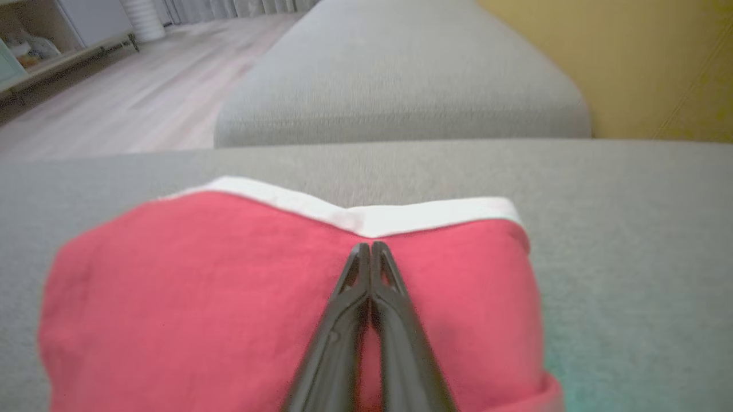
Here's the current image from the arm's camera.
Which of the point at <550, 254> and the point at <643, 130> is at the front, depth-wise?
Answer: The point at <550, 254>.
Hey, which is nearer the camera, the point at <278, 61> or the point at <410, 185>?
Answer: It looks like the point at <410, 185> is nearer.
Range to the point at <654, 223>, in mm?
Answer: Close to 151 millimetres.
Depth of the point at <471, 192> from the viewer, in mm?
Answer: I'd say 177 millimetres.
